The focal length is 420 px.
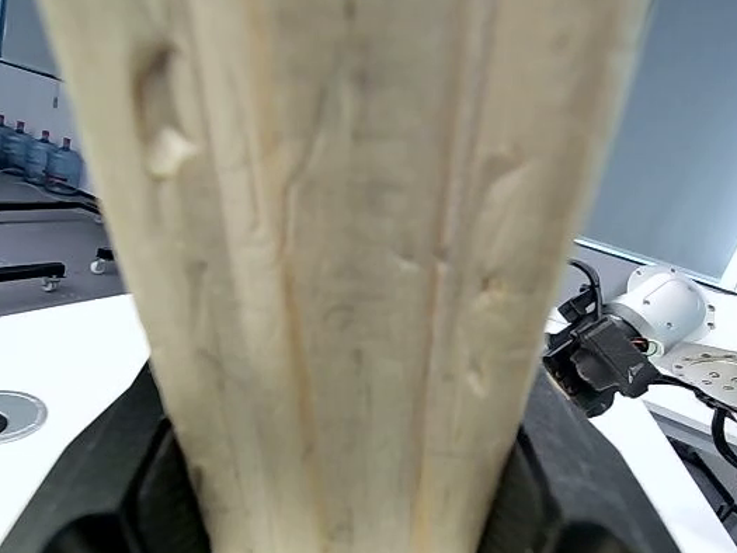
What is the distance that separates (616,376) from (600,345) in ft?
0.060

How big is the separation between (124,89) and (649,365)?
26.2 cm

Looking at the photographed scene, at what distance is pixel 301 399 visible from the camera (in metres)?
0.054

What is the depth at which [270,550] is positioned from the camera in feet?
0.216

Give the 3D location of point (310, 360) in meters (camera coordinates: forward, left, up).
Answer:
(0.052, 0.007, -0.010)

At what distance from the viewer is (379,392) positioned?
0.054 m

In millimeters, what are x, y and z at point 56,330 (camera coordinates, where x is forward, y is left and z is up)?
(399, 299, -52)

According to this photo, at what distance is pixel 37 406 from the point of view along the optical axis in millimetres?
302

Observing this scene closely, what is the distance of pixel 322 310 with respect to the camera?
4.9 cm

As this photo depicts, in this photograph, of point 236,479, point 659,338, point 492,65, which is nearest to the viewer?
point 492,65

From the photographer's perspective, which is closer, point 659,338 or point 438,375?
point 438,375

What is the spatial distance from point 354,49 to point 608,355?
0.246 metres

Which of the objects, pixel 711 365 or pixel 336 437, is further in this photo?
pixel 711 365

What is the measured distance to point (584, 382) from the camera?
25.6 cm

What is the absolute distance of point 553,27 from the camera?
1.49 inches

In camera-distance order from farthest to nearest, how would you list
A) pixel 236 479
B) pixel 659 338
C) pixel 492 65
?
pixel 659 338
pixel 236 479
pixel 492 65

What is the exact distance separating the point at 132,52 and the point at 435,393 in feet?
0.158

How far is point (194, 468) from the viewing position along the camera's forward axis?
59mm

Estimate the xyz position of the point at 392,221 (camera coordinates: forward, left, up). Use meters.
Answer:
(0.044, -0.002, 0.006)

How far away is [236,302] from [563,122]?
3.8cm

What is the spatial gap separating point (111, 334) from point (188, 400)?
442mm

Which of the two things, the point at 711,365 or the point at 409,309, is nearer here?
the point at 409,309

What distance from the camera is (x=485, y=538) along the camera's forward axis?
0.064m
